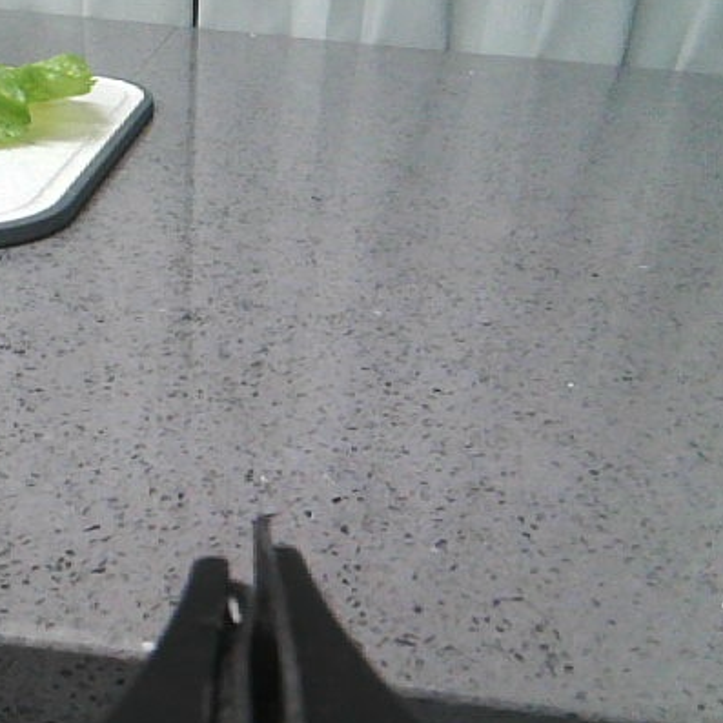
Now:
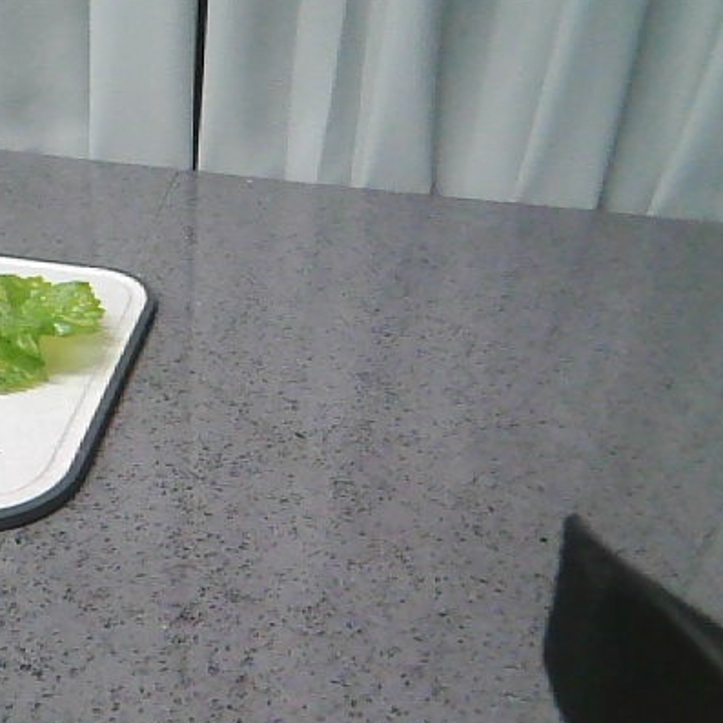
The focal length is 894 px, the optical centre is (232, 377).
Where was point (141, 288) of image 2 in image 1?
[138, 90]
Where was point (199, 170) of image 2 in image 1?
[199, 26]
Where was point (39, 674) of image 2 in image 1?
[21, 353]
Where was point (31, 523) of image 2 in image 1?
[14, 246]
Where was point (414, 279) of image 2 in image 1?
[433, 102]
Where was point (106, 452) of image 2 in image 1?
[99, 202]
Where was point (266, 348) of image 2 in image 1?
[276, 140]
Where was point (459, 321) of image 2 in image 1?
[485, 130]
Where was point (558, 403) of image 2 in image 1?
[598, 184]
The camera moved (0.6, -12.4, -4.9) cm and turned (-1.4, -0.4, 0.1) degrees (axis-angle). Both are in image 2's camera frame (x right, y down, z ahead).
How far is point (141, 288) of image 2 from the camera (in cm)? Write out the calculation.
Match in image 1: (138, 90)
Lens distortion: small
Without the rotation = (138, 90) rotated by (1.4, 0.4, -0.1) degrees = (143, 66)
Parallax in y = 66 − 288 = -222 px
Pixels from centre = 66 − 377 = -311 px
Depth = (focal length × move down − pixels from centre × move ahead) ÷ parallax = (894 × (-12.4) − (-311) × (-4.9)) ÷ (-222) = (-11085.6 − 1523.9) ÷ (-222) = -12609.5 ÷ (-222) = 56.8 cm
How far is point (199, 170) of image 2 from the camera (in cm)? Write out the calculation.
Match in image 1: (199, 26)
Lens distortion: small
Without the rotation = (199, 26) rotated by (1.4, 0.4, -0.1) degrees = (204, 1)
Parallax in y = 1 − 170 = -169 px
Pixels from centre = 1 − 377 = -376 px
Depth = (focal length × move down − pixels from centre × move ahead) ÷ parallax = (894 × (-12.4) − (-376) × (-4.9)) ÷ (-169) = (-11085.6 − 1842.4) ÷ (-169) = -12928 ÷ (-169) = 76.5 cm
